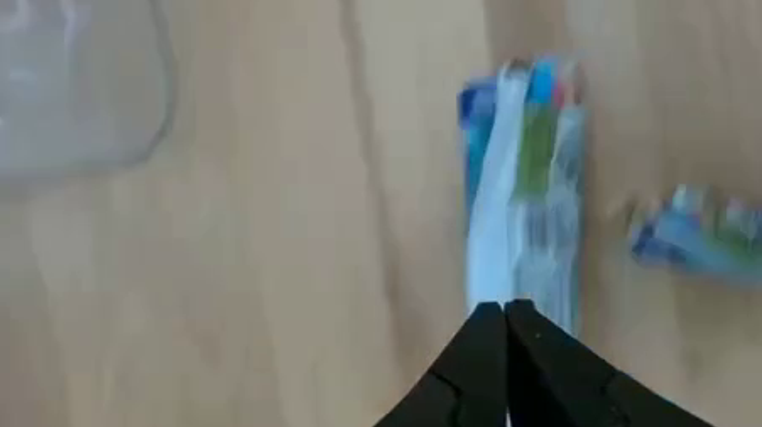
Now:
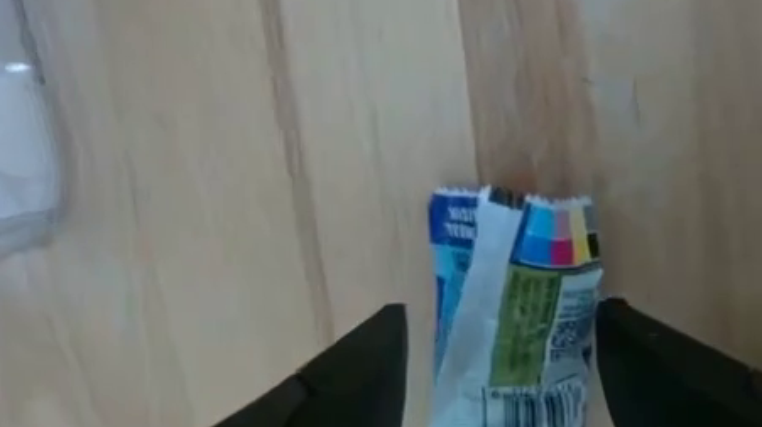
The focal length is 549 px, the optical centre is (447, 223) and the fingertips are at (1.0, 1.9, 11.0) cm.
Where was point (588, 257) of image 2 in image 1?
[574, 105]
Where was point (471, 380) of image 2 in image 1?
[499, 201]
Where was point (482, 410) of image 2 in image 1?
[509, 224]
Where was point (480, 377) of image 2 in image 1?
[507, 197]
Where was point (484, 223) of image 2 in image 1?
[502, 94]
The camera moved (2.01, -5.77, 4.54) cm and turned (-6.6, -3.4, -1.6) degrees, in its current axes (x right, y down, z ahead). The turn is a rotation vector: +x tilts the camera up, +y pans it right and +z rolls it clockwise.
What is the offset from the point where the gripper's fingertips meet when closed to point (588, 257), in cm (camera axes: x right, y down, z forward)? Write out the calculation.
Same point in image 1: (574, 105)
Lens distortion: small
With the camera's turn undone = (574, 105) rotated by (6.6, 3.4, 1.6) degrees = (618, 39)
Disparity in y = 39 − 257 = -218 px
Pixels from centre = 39 − 223 = -184 px
Depth = (focal length × move down − pixels from centre × move ahead) ÷ disparity = (549 × (-5.77) − (-184) × 4.54) ÷ (-218) = (-3167.73 − (-835.36)) ÷ (-218) = -2332.37 ÷ (-218) = 10.7 cm
Right of the camera = (x − centre x) × depth ÷ focal length = (588 − 447) × 10.7 ÷ 549 = 2.7 cm
Down from the camera = (y − centre y) × depth ÷ focal length = (257 − 223) × 10.7 ÷ 549 = 0.7 cm
Offset = (right, down, depth) − fingertips = (2.7, 0.7, 10.7) − (1.0, 1.9, 11.0) = (1.7, -1.2, -0.3) cm
Between the fingers? maybe
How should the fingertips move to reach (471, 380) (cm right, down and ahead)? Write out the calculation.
Same point in image 1: (499, 201)
Lens distortion: small
With the camera's turn undone = (499, 201) rotated by (6.6, 3.4, 1.6) degrees = (534, 139)
Disparity in y = 139 − 380 = -241 px
Pixels from centre = 139 − 223 = -84 px
Depth = (focal length × move down − pixels from centre × move ahead) ÷ disparity = (549 × (-5.77) − (-84) × 4.54) ÷ (-241) = (-3167.73 − (-381.36)) ÷ (-241) = -2786.37 ÷ (-241) = 11.6 cm
Right of the camera = (x − centre x) × depth ÷ focal length = (471 − 447) × 11.6 ÷ 549 = 0.5 cm
Down from the camera = (y − centre y) × depth ÷ focal length = (380 − 223) × 11.6 ÷ 549 = 3.3 cm
Offset = (right, down, depth) − fingertips = (0.5, 3.3, 11.6) − (1.0, 1.9, 11.0) = (-0.5, 1.4, 0.6) cm
Between the fingers? maybe
